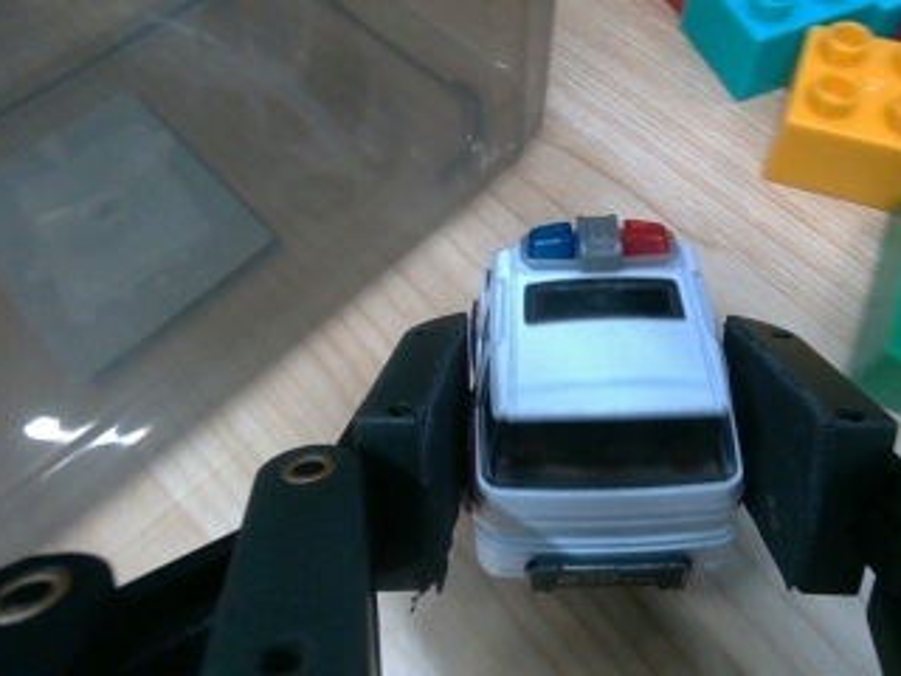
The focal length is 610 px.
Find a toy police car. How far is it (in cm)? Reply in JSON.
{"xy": [606, 466], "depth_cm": 7.4}
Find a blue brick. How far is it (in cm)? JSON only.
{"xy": [744, 35], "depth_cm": 14.4}
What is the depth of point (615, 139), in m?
0.15
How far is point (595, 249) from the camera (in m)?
0.09
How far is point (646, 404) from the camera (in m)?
0.08
